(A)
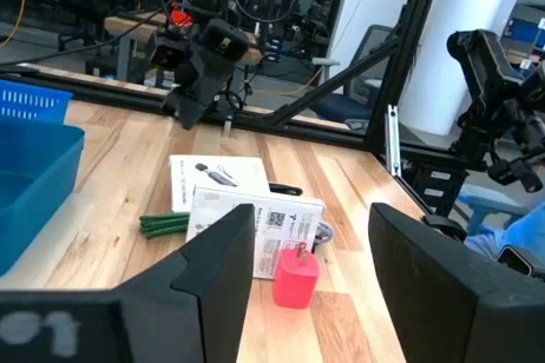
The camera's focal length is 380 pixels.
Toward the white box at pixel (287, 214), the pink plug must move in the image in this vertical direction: up.
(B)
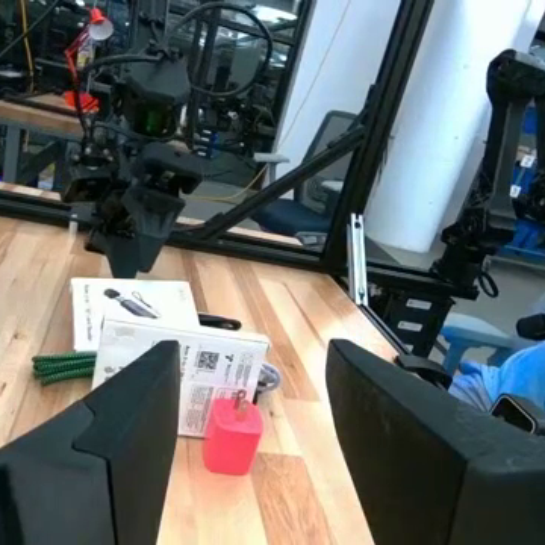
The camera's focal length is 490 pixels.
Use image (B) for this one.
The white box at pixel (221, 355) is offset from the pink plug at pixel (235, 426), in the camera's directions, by 0.9 cm to the left, 4.6 cm up and 0.8 cm forward.
